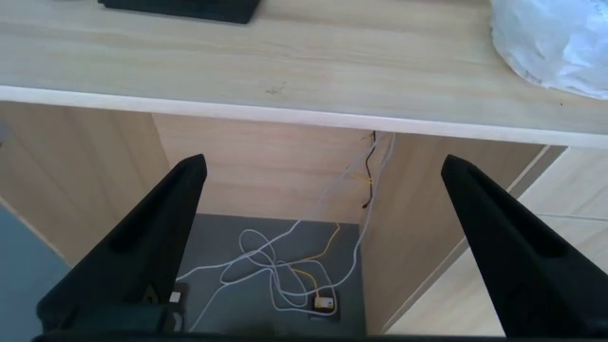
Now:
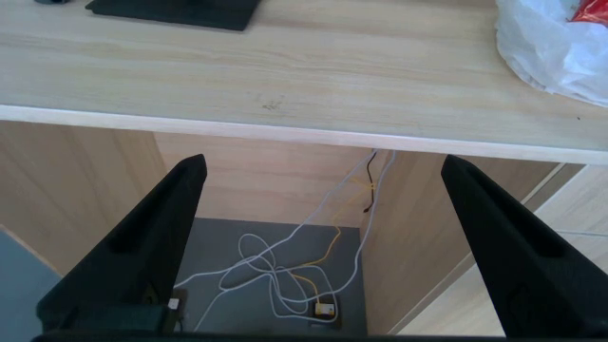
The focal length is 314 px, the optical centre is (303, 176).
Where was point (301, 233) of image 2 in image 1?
[300, 228]
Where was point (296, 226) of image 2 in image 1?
[296, 221]
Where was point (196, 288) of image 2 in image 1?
[197, 281]
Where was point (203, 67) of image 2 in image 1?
[210, 56]
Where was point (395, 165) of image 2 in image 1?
[393, 159]
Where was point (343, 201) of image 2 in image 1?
[342, 197]
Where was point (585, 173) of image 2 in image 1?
[567, 155]
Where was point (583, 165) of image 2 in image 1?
[566, 147]
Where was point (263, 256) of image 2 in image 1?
[263, 251]
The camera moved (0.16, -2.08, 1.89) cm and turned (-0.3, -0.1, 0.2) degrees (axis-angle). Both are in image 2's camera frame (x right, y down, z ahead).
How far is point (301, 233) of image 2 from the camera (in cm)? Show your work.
In image 1: (300, 228)
Lens distortion: small
With the camera's turn undone = (300, 228) rotated by (0.3, 0.1, -0.2) degrees = (301, 226)
Parallax in y = 226 - 233 = -7 px, too small to triangulate
Depth: about 123.4 cm
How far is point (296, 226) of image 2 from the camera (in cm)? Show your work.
In image 1: (296, 221)
Lens distortion: small
With the camera's turn undone = (296, 221) rotated by (0.3, 0.1, -0.2) degrees = (297, 219)
Parallax in y = 219 - 226 = -7 px, too small to triangulate
Depth: about 125.7 cm
